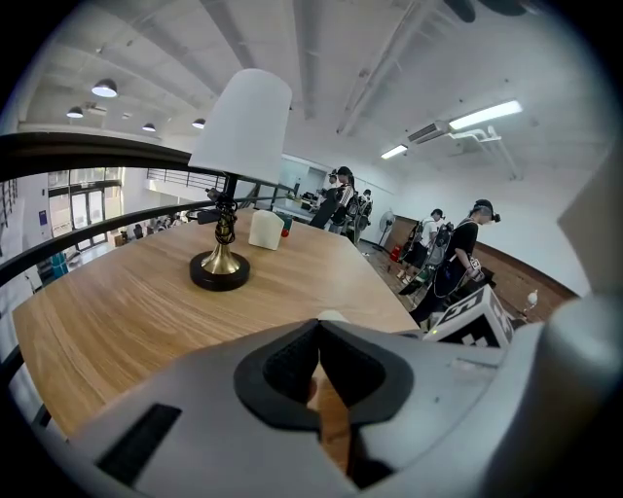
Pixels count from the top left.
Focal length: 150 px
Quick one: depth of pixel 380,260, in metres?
3.77 metres.
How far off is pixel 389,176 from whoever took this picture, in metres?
Around 4.48 metres.
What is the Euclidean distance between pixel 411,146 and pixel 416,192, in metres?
Looks like 1.43 metres.
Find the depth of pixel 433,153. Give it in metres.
Depth: 2.84 metres.
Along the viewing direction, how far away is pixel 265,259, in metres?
0.42 metres.
